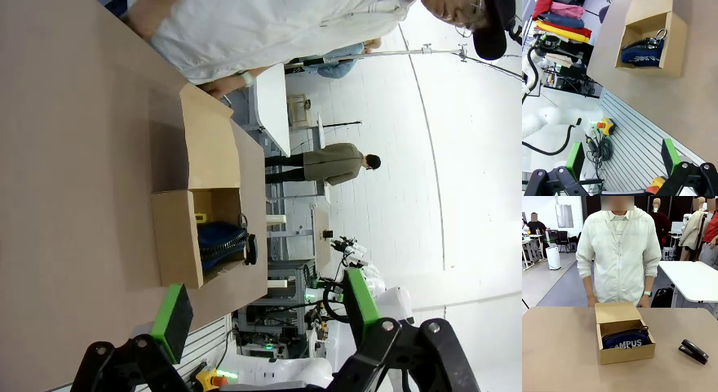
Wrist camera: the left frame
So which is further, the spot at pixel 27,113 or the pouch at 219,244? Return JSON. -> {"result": "pouch at 219,244"}
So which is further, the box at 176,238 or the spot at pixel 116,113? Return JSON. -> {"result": "box at 176,238"}
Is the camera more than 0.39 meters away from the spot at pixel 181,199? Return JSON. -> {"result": true}
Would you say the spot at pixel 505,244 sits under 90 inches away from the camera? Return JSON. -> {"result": false}
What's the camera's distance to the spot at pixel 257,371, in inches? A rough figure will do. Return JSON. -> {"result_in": 34}
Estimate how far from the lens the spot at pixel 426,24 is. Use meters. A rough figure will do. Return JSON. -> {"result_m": 4.02}
